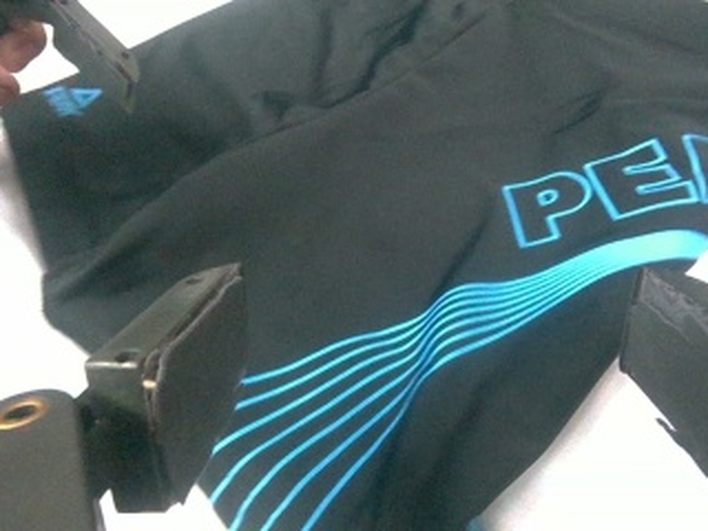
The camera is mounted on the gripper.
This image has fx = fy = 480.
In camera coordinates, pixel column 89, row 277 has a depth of 9in.
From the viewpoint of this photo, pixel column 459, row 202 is 8in away.
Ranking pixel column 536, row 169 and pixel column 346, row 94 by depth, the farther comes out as pixel column 346, row 94.
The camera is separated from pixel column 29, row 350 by 8in.
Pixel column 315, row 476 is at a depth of 6in.
